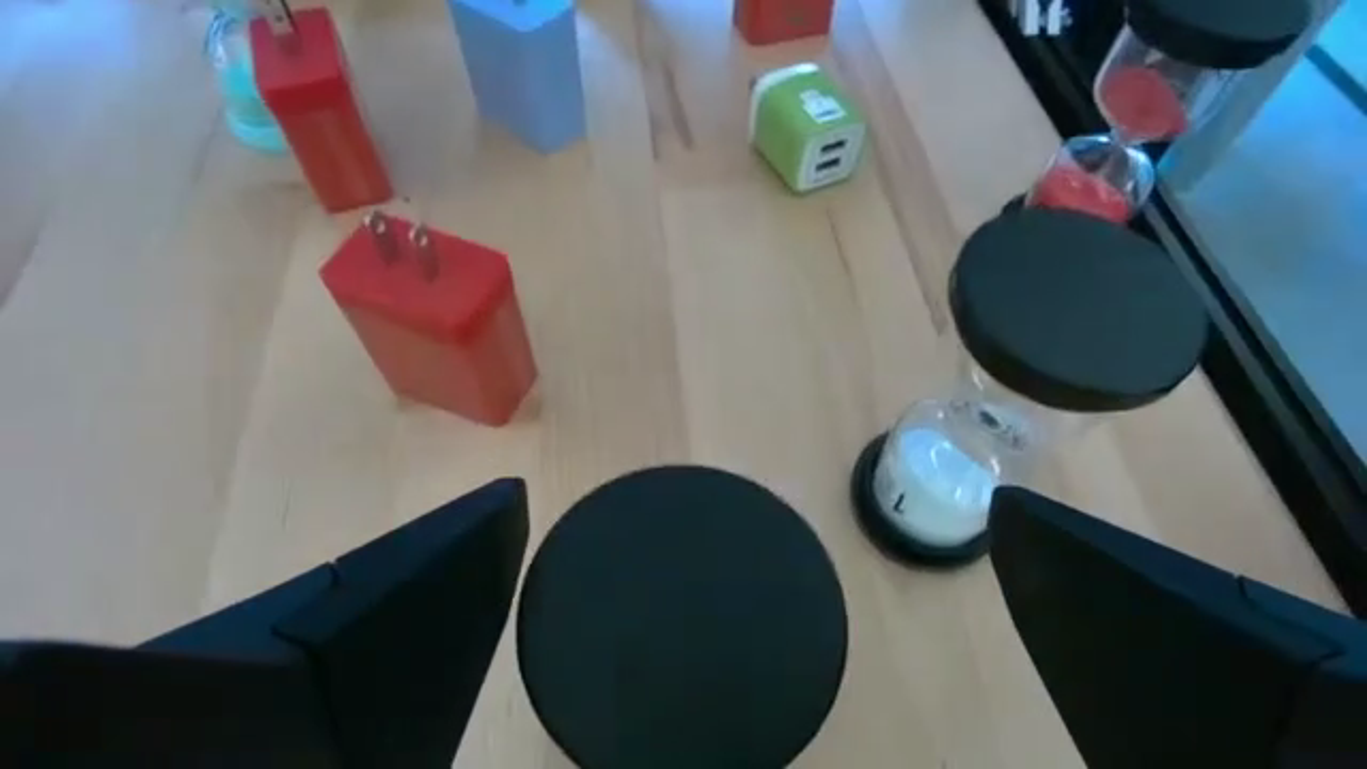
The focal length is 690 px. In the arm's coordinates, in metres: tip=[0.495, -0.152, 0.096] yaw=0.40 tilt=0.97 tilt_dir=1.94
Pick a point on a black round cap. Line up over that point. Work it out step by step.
Black round cap: pixel (680, 609)
Spot straight below the gripper: (753, 512)
Gap right in the picture ≈ -0.011 m
Gap up in the picture ≈ -0.017 m
Picture right, in the arm's axes = (cos(yaw), sin(yaw)) = (cos(0.40), sin(0.40)) = (0.921, 0.389)
Picture up, in the arm's axes = (-sin(yaw), cos(yaw)) = (-0.389, 0.921)
Move = gap right × picture right + gap up × picture up = -0.011 × (0.921, 0.389) + (-0.017) × (-0.389, 0.921) = (-0.004, -0.020) m
Target = tip + move = (0.495, -0.152) + (-0.004, -0.020) = (0.491, -0.172) m
Length of the move = √((-0.004)² + (-0.020)²) = 0.02040 m
Lined up to begin with (within 0.02 m)? 0.02040 ≥ 0.02, so no
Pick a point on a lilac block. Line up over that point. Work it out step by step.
Lilac block: pixel (520, 43)
Spot straight below the gripper: (753, 512)
Gap right in the picture ≈ -0.072 m
Gap up in the picture ≈ 0.206 m
Picture right, in the arm's axes = (cos(yaw), sin(yaw)) = (cos(0.40), sin(0.40)) = (0.921, 0.389)
Picture up, in the arm's axes = (-sin(yaw), cos(yaw)) = (-0.389, 0.921)
Move = gap right × picture right + gap up × picture up = -0.072 × (0.921, 0.389) + 0.206 × (-0.389, 0.921) = (-0.146, 0.162) m
Target = tip + move = (0.495, -0.152) + (-0.146, 0.162) = (0.349, 0.010) m
Length of the move = √((-0.146)² + 0.162²) = 0.218 m
Lined up to begin with (within 0.02 m)? 0.218 ≥ 0.02, so no
